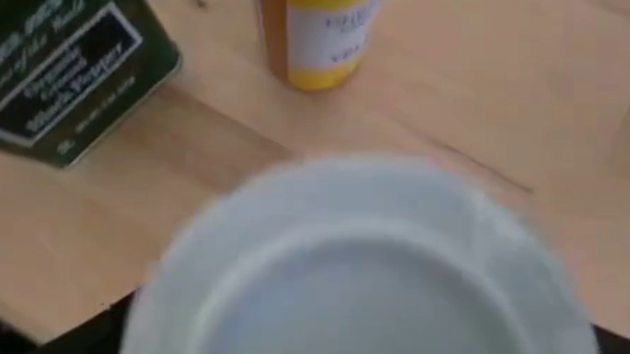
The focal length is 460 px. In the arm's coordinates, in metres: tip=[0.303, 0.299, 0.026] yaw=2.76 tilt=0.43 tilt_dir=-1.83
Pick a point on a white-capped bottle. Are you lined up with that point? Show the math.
White-capped bottle: pixel (360, 312)
Going straight down, the gripper lands at: (324, 273)
Error right in the picture ≈ 0.004 m
Error up in the picture ≈ -0.002 m
Picture right, in the arm's axes = (cos(yaw), sin(yaw)) = (cos(2.76), sin(2.76)) = (-0.928, 0.372)
Picture up, in the arm's axes = (-sin(yaw), cos(yaw)) = (-0.372, -0.928)
Move = error right × picture right + error up × picture up = 0.004 × (-0.928, 0.372) + (-0.002) × (-0.372, -0.928) = (-0.003, 0.003) m
New position = tip + move = (0.303, 0.299) + (-0.003, 0.003) = (0.300, 0.302) m
Length of the move = √((-0.003)² + 0.003²) = 0.004 m
Lined up (within 0.02 m)? 0.004 < 0.02, so yes
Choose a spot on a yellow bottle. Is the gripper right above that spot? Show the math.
Yellow bottle: pixel (324, 10)
Going straight down, the gripper lands at: (324, 273)
Error right in the picture ≈ 0.000 m
Error up in the picture ≈ 0.057 m
Picture right, in the arm's axes = (cos(yaw), sin(yaw)) = (cos(2.76), sin(2.76)) = (-0.928, 0.372)
Picture up, in the arm's axes = (-sin(yaw), cos(yaw)) = (-0.372, -0.928)
Move = error right × picture right + error up × picture up = 0.000 × (-0.928, 0.372) + 0.057 × (-0.372, -0.928) = (-0.021, -0.053) m
New position = tip + move = (0.303, 0.299) + (-0.021, -0.053) = (0.282, 0.246) m
Length of the move = √((-0.021)² + (-0.053)²) = 0.057 m
Lined up (within 0.02 m)? 0.057 ≥ 0.02, so no
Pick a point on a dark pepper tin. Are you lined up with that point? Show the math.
Dark pepper tin: pixel (2, 44)
Going straight down, the gripper lands at: (324, 273)
Error right in the picture ≈ -0.064 m
Error up in the picture ≈ 0.047 m
Picture right, in the arm's axes = (cos(yaw), sin(yaw)) = (cos(2.76), sin(2.76)) = (-0.928, 0.372)
Picture up, in the arm's axes = (-sin(yaw), cos(yaw)) = (-0.372, -0.928)
Move = error right × picture right + error up × picture up = -0.064 × (-0.928, 0.372) + 0.047 × (-0.372, -0.928) = (0.042, -0.067) m
New position = tip + move = (0.303, 0.299) + (0.042, -0.067) = (0.345, 0.232) m
Length of the move = √(0.042² + (-0.067)²) = 0.079 m
Lined up (within 0.02 m)? 0.079 ≥ 0.02, so no
